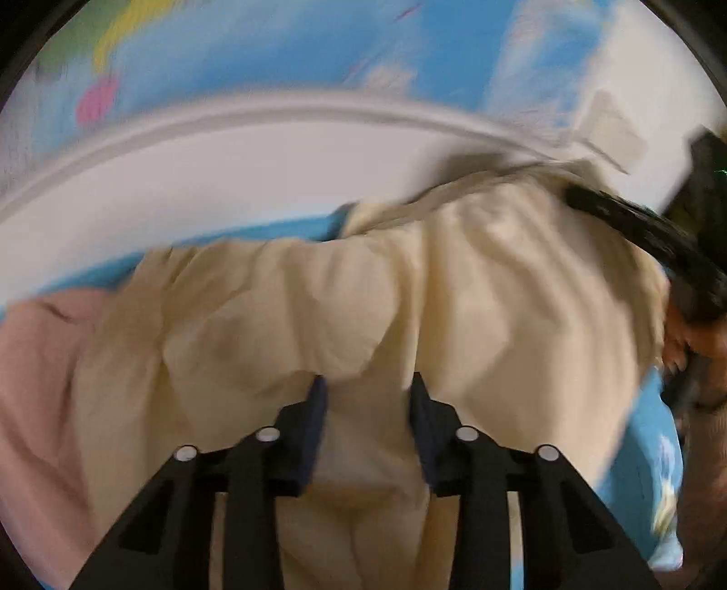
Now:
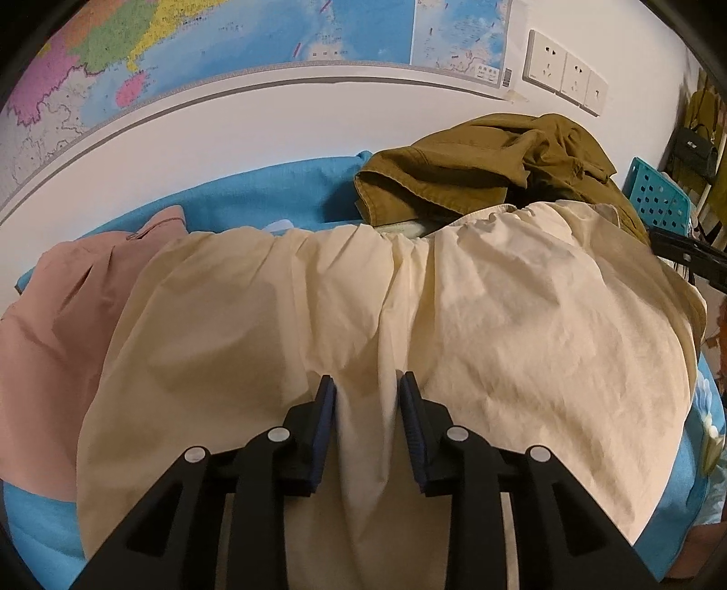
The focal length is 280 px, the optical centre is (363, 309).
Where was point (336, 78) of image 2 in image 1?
[397, 119]
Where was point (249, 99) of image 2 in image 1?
[282, 131]
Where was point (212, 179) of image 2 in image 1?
[224, 229]
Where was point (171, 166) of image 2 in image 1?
[170, 210]
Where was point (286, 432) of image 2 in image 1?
on the gripper
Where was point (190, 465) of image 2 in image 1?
on the gripper
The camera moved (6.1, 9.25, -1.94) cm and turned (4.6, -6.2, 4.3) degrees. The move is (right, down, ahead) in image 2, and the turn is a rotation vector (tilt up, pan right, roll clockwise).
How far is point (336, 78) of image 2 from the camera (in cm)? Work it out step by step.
Same point in image 1: (397, 119)
Lens distortion: too large to triangulate
Depth by eye ≈ 20.2 cm
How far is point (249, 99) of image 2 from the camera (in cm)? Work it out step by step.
Same point in image 1: (282, 131)
Lens distortion: too large to triangulate
Depth by eye ≈ 19.0 cm
